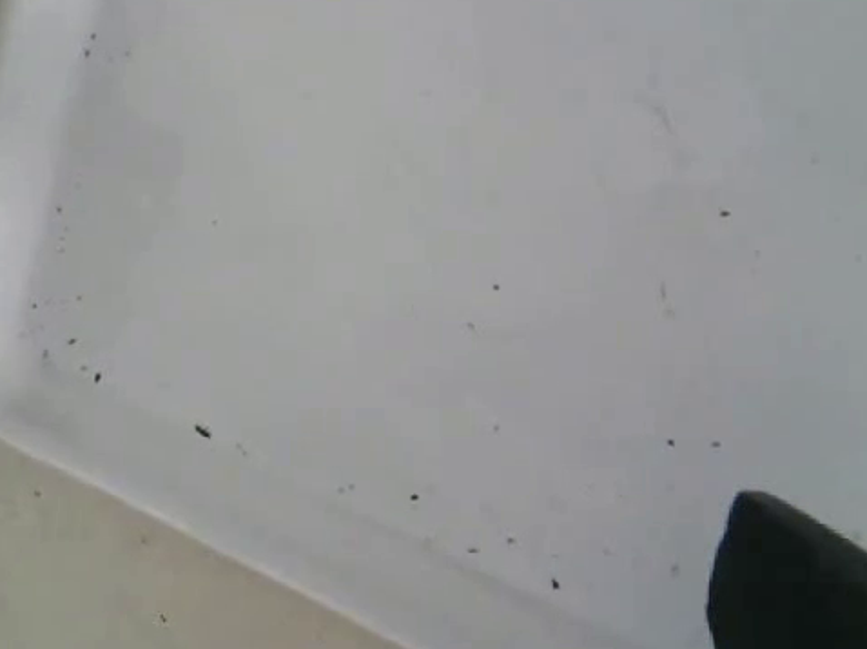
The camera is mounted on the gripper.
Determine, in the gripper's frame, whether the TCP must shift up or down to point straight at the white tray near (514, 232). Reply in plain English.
In the gripper's own frame, the vertical direction toward the white tray near (514, 232) is up.
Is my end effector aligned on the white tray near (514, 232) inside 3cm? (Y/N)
N
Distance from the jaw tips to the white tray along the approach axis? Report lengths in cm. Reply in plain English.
The along-axis distance from the fingertips to the white tray works out to 7.4cm.
